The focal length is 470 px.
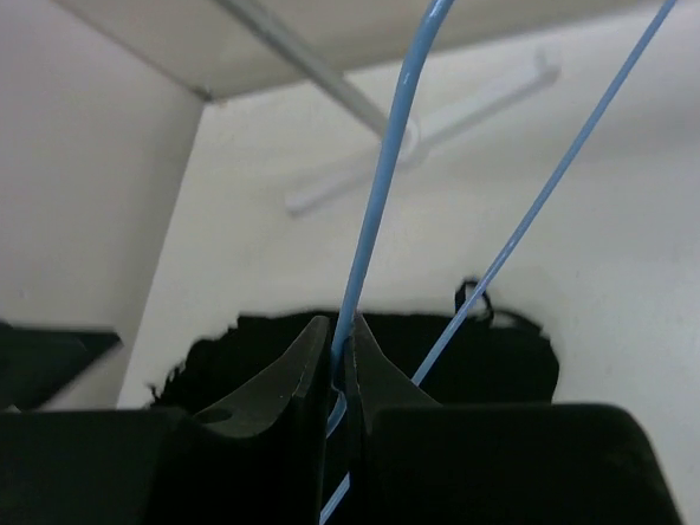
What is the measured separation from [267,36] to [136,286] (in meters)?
0.653

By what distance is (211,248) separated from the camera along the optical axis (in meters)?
0.733

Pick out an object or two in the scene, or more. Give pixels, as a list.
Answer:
- hanger (377, 179)

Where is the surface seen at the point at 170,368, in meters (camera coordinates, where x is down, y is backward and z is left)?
(0.162, -0.717, 0.275)

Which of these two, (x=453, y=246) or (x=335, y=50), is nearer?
(x=453, y=246)

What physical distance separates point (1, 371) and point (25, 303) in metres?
0.608

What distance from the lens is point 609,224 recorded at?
0.410 metres

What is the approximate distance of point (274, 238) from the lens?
2.144ft

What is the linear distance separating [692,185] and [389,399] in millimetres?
418

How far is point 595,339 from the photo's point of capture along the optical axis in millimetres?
393

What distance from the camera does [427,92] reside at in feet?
1.842

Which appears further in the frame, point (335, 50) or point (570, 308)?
point (335, 50)

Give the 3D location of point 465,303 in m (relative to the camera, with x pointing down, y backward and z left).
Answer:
(0.039, -0.447, -0.111)

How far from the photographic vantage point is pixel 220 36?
743 millimetres

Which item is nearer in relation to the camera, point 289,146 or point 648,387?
point 648,387

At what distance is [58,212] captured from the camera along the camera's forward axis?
761mm

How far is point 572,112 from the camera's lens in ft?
1.491

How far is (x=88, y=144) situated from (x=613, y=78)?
30.52 inches
